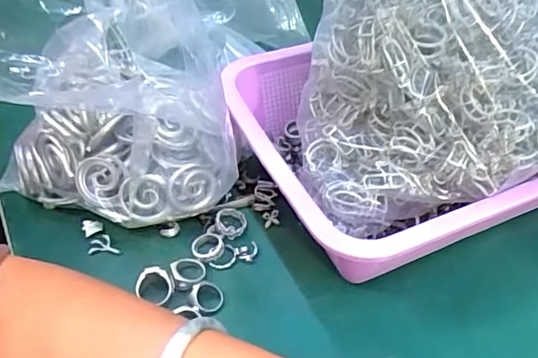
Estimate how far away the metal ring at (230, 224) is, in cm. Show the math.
Edges: (214, 224), (247, 224)
True span ~ 2.6 cm
Span in pixels = 247 - 214 = 33 px
Focal length ~ 500 px
Depth = focal length * true span / span in pixels = 500 * 2.6 / 33 = 39.4 cm
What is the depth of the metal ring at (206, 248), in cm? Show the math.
Edges: (191, 248), (225, 248)
True span ~ 2.6 cm
Span in pixels = 225 - 191 = 34 px
Depth = focal length * true span / span in pixels = 500 * 2.6 / 34 = 38.2 cm
